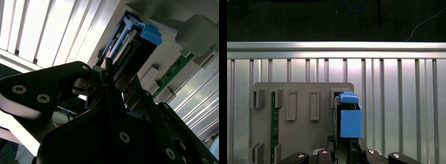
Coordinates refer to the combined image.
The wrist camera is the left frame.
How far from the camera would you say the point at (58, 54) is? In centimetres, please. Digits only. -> 28.6
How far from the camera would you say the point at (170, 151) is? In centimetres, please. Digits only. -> 6.9
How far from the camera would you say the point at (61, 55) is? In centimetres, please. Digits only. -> 28.6
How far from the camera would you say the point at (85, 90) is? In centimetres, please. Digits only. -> 11.1
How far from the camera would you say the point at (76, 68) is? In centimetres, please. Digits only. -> 10.5
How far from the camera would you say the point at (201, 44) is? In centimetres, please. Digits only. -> 12.1
